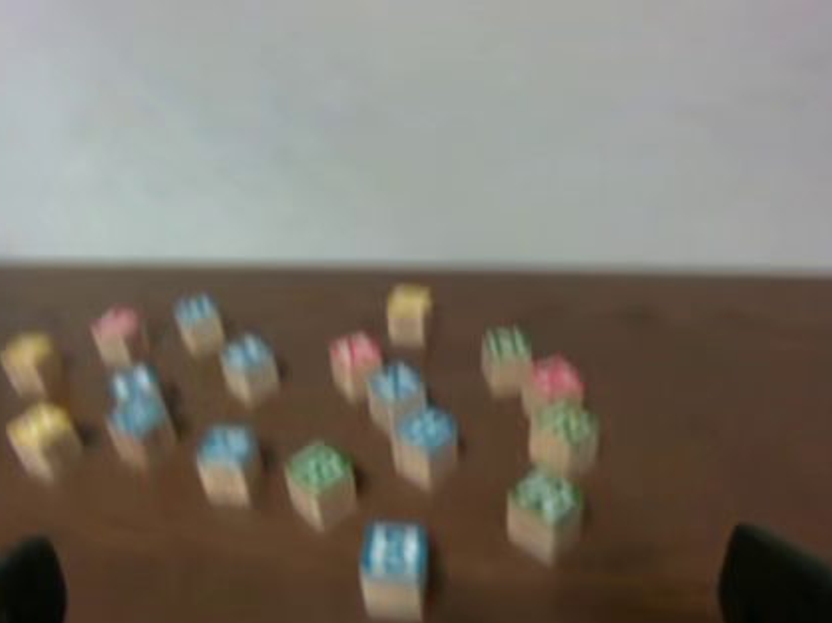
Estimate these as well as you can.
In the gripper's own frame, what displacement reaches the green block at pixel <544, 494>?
87 millimeters to the right / 142 millimeters down / 216 millimeters forward
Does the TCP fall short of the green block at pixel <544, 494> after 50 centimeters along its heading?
No
